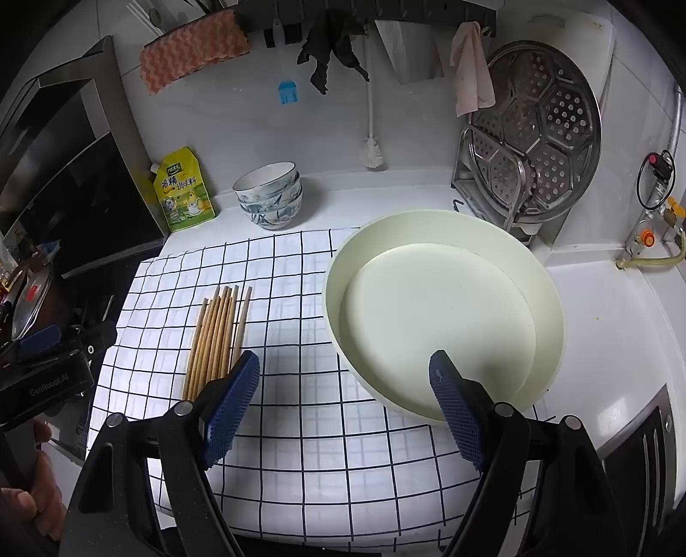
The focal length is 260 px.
Q1. So how far away from us is point (317, 306) in this picture?
A1. 35.9 centimetres.

Q2. What's the z-distance of point (447, 330) from the camera?
A2. That's 29.6 centimetres.

Q3. Nearer to camera: point (301, 172), or the large pale round basin at (442, 313)?
A3. The large pale round basin at (442, 313) is in front.

Q4. Distance, the large pale round basin at (442, 313) to the steamer plate at (540, 146)?
A4. The distance is about 28.8 centimetres.

